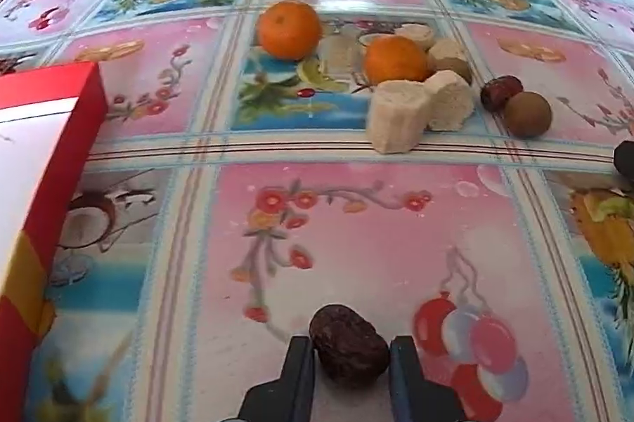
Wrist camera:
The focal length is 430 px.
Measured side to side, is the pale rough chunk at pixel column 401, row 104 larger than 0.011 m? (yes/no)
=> Yes.
